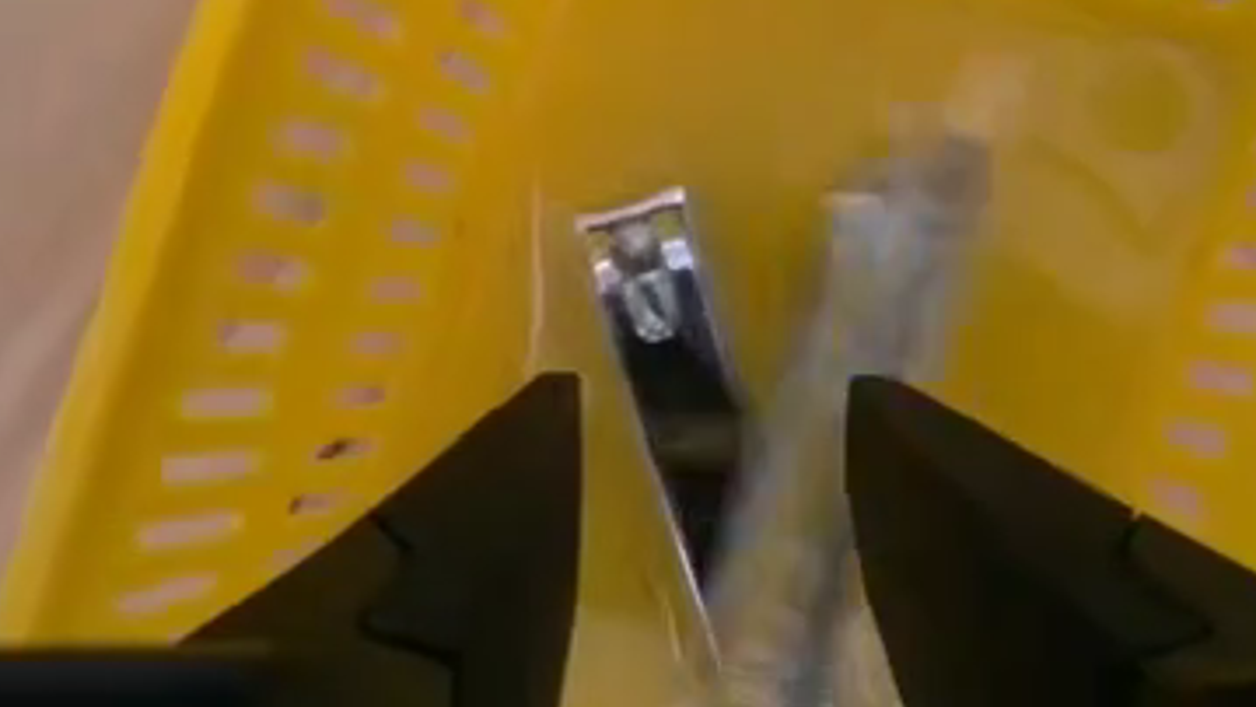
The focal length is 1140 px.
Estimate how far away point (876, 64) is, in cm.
14.3
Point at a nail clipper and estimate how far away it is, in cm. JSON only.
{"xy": [662, 313], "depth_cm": 13.4}
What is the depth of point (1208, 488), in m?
0.118
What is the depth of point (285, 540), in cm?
13.1
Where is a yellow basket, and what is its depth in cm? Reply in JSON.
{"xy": [1068, 124], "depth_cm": 13.9}
